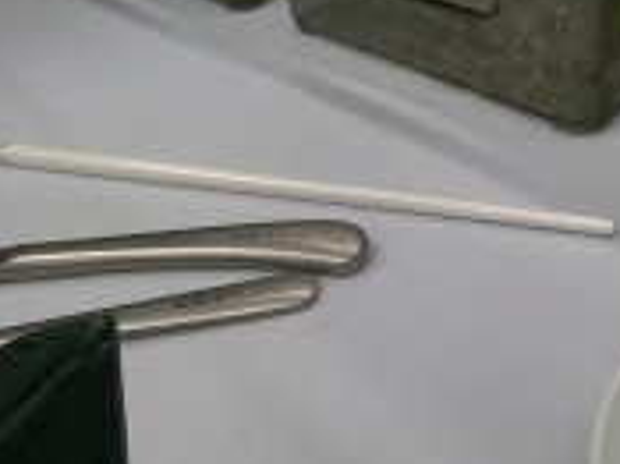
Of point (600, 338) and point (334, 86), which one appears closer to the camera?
point (600, 338)

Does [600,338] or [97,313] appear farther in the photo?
[97,313]

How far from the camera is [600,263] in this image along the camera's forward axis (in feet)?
0.639

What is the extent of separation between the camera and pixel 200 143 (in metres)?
0.280

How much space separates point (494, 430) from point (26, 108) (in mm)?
240

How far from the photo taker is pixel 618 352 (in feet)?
0.565

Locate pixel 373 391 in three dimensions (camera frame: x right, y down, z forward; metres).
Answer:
(0.015, 0.038, 0.181)

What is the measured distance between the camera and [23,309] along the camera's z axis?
0.231 m

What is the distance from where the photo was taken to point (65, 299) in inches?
9.09

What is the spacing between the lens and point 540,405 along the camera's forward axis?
166 mm

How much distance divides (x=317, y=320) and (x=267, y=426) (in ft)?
0.111

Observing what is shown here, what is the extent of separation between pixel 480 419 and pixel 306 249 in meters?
0.073

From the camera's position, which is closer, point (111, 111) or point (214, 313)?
point (214, 313)

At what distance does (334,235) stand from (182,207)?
6.0 cm

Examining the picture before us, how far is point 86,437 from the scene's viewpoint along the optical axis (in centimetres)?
8.0

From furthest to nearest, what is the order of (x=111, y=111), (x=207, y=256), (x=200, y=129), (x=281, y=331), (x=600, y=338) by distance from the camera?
(x=111, y=111) → (x=200, y=129) → (x=207, y=256) → (x=281, y=331) → (x=600, y=338)

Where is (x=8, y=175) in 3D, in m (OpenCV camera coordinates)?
(-0.106, -0.020, 0.290)

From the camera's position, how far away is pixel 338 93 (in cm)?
28.6

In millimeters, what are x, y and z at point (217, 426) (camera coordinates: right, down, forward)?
(-21, 46, 183)

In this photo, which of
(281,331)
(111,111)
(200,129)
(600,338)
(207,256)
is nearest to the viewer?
(600,338)

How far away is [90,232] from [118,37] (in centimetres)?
13.6

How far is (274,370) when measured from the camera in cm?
19.3

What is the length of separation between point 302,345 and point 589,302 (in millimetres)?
73
